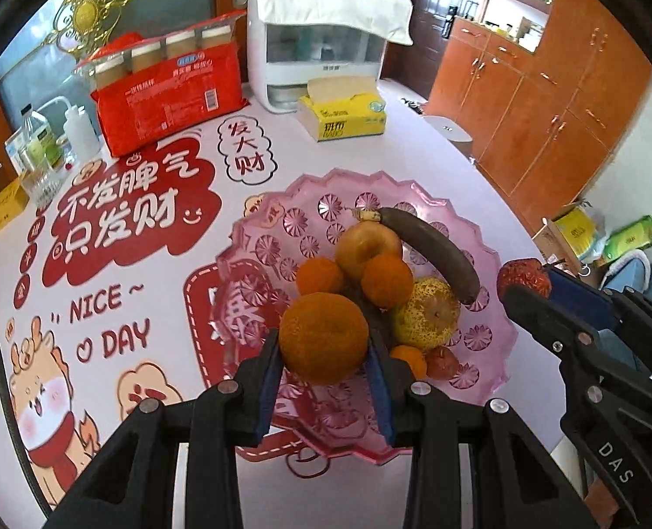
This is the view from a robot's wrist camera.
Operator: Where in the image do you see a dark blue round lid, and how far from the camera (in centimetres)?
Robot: There isn't a dark blue round lid in this view.
Operator: What's nearer the camera in this picture, pixel <175, 95> or pixel <455, 326>?
Robot: Between pixel <175, 95> and pixel <455, 326>, the one closer to the camera is pixel <455, 326>.
Operator: Locate the yellow pear and estimate the distance from the camera (centimetres).
Robot: <426, 312>, 20.7 cm
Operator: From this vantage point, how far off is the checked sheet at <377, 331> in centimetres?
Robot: I'd need a view that shows the checked sheet, and this one doesn't.
